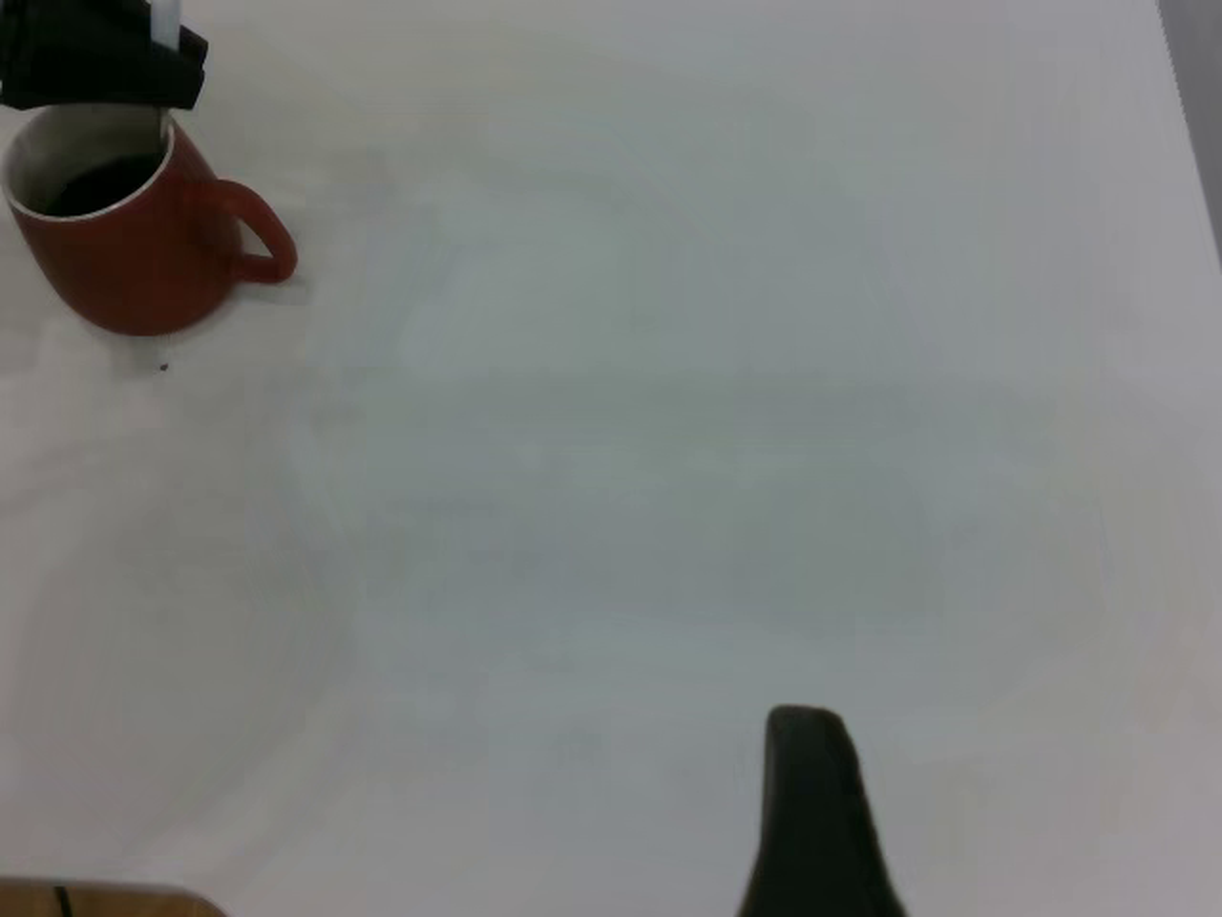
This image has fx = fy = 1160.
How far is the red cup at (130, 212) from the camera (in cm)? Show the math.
Physical size ≈ 8.7 cm
Endpoints: (37, 259), (211, 172)
Size in the image = √((211 - 37)² + (259 - 172)²) = 195 px
Distance = focal length · physical size / size in the image = 1160 · 8.7 / 195 = 51.8 cm
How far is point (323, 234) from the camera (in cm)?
60.3
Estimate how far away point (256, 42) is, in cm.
67.2
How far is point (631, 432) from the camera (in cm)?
54.2
